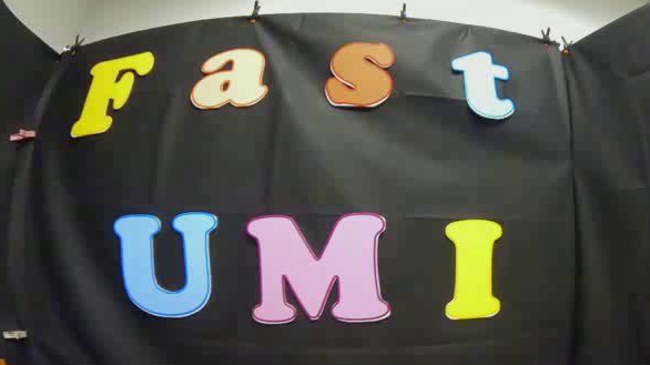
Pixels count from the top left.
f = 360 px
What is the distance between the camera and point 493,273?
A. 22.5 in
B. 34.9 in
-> B
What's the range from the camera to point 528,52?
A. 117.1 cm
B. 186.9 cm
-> A
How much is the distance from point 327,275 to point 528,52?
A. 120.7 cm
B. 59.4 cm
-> A
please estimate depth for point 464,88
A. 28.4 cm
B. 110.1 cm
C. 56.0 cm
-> B
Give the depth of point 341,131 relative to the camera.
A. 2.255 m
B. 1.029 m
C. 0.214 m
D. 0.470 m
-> B
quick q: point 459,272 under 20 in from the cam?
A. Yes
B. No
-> B
